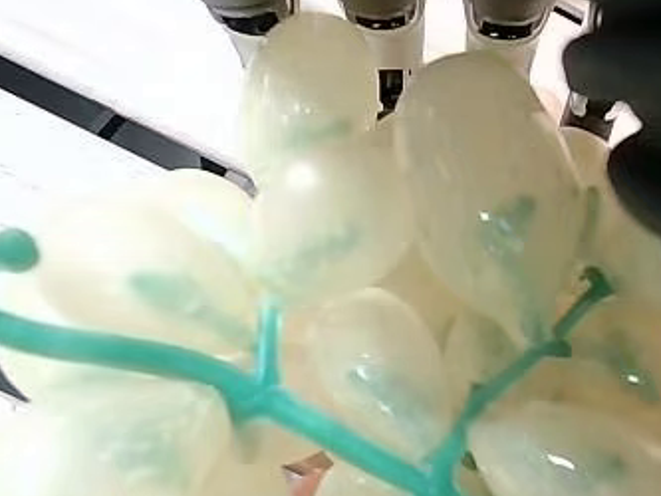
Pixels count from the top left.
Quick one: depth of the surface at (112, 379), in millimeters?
The camera is 114 millimeters from the surface at (112, 379).
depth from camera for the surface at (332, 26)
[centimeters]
That's 11.8 centimeters.
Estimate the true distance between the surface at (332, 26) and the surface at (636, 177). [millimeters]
Straight line: 71 millimeters.
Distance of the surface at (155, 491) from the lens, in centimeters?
That's 10.6 centimeters.
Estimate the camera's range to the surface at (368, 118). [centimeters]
The camera is 11.0 centimeters from the surface at (368, 118).
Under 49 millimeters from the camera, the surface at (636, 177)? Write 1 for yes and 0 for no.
0
